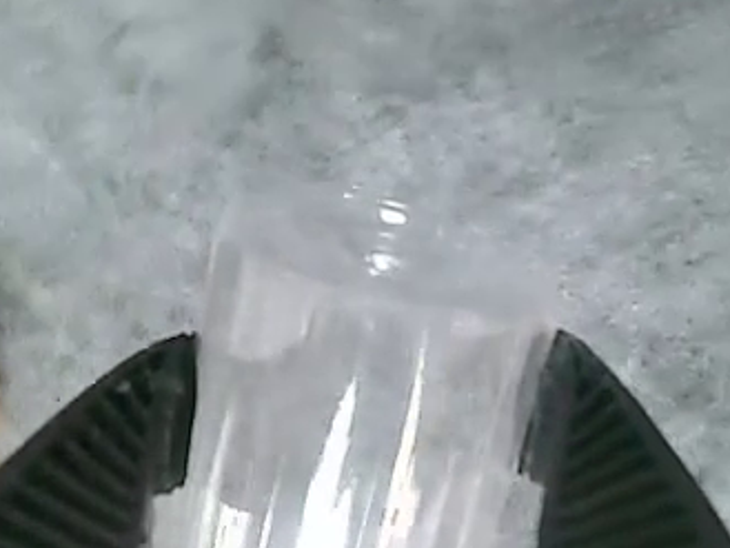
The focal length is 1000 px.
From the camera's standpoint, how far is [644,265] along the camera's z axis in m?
0.166

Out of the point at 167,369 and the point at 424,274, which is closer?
the point at 167,369

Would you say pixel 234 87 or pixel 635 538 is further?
pixel 234 87

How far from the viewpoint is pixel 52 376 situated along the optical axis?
0.198m

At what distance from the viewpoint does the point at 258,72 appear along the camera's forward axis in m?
0.170

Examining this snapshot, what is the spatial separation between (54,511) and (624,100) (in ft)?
0.348

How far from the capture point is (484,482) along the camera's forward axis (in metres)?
0.169

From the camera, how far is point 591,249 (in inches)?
6.56

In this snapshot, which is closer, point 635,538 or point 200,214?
point 635,538

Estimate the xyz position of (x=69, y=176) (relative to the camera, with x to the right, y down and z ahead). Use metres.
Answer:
(-0.054, -0.018, 0.183)

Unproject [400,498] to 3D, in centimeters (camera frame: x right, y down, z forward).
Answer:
(0.6, 3.8, 17.3)

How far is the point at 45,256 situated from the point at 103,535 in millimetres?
103

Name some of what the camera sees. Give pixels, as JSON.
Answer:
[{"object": "clear bottle", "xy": [369, 309]}]

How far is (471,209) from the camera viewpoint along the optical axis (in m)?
0.169

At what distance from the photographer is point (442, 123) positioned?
0.166 m

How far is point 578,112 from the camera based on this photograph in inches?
6.31

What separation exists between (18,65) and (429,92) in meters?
0.075

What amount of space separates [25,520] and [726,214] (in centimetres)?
11.5
